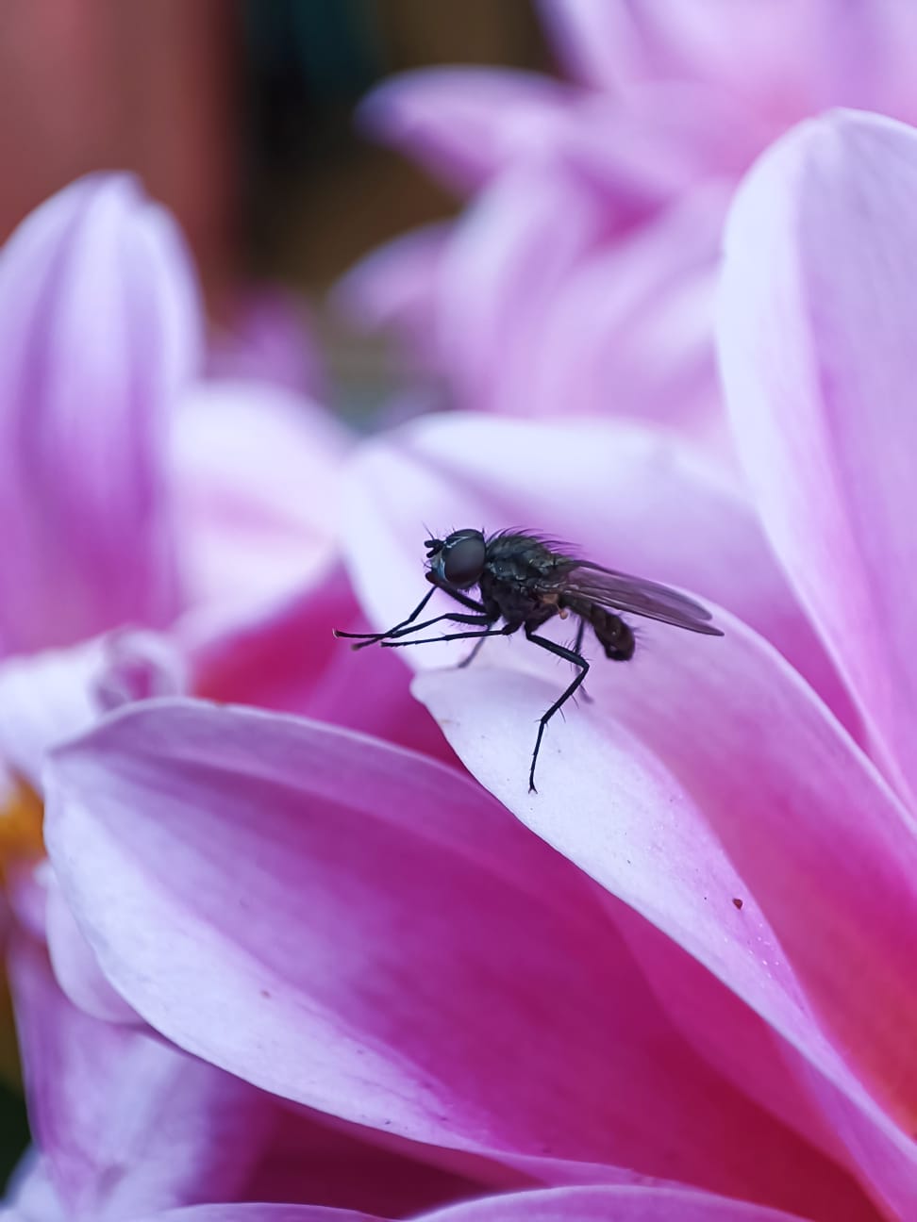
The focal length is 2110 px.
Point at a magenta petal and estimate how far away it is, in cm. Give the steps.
Location: (384, 952)
Edges: (54, 763), (861, 1214)
Size in pixels = √((861 - 54)² + (1214 - 763)²) = 924 px
True size ≈ 2.0 cm
Depth = focal length · true size / size in pixels = 2110 · 2.0 / 924 = 4.6 cm
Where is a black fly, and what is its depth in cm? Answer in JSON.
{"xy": [537, 600], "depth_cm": 5.4}
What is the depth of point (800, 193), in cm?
5.0
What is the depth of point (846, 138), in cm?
4.9
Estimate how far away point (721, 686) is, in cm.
4.8
